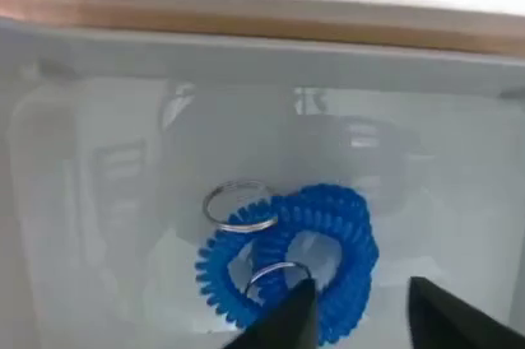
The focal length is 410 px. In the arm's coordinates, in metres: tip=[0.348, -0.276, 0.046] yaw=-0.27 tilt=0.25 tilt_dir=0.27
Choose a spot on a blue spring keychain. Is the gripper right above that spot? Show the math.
Blue spring keychain: pixel (323, 209)
Where the gripper would land: (335, 263)
Gap right in the picture ≈ -0.004 m
Gap up in the picture ≈ 0.018 m
Picture right, in the arm's axes = (cos(yaw), sin(yaw)) = (cos(-0.27), sin(-0.27)) = (0.964, -0.267)
Picture up, in the arm's axes = (-sin(yaw), cos(yaw)) = (0.267, 0.964)
Move = gap right × picture right + gap up × picture up = -0.004 × (0.964, -0.267) + 0.018 × (0.267, 0.964) = (0.001, 0.018) m
Goal = tip + move = (0.348, -0.276) + (0.001, 0.018) = (0.349, -0.258) m
Distance to move = √(0.001² + 0.018²) = 0.018 m
Lined up (within 0.02 m)? 0.018 < 0.02, so yes
